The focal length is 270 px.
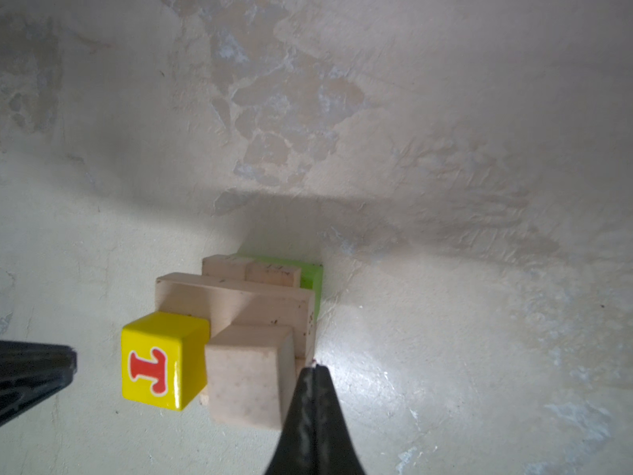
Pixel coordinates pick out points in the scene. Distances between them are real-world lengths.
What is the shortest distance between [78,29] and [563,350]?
1.201 ft

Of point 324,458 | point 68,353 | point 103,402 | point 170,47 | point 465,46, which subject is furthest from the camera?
point 103,402

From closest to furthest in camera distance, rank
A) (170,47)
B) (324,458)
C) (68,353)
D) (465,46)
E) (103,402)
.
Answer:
(324,458)
(68,353)
(465,46)
(170,47)
(103,402)

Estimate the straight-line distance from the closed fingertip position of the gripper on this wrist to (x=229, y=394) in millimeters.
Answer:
31

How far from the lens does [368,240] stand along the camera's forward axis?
0.529 ft

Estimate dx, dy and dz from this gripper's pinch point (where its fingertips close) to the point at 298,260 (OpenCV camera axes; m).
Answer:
(-0.009, -0.036, 0.077)

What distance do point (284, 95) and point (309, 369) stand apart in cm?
14.4

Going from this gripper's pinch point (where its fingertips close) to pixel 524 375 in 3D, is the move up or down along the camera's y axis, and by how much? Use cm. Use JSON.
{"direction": "down", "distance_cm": 2.2}

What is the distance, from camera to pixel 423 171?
0.152 m

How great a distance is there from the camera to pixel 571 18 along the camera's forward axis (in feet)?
0.430

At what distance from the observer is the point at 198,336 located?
11.4 cm

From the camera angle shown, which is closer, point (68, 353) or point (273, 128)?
point (68, 353)

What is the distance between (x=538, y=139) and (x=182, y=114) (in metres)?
0.211

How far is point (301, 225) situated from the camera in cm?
16.9

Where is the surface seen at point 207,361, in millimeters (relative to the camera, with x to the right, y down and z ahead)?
(-41, 44, 101)

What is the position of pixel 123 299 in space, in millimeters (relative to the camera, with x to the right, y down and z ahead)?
(-147, 44, 203)

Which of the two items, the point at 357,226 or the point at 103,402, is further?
the point at 103,402

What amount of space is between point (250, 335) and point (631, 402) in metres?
0.198

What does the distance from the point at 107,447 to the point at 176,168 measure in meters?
0.223

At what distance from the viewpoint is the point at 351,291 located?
0.167 m

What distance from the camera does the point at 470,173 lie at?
0.482ft

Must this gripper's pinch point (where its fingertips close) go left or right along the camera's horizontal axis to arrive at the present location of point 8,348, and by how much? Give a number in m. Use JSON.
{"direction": "left", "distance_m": 0.111}

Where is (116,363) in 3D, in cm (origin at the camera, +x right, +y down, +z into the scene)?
(-15.8, 9.3, 21.1)

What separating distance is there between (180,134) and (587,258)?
0.248 meters

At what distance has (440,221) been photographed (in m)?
0.152

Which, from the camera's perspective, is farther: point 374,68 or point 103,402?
point 103,402

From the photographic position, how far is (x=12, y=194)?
21.7cm
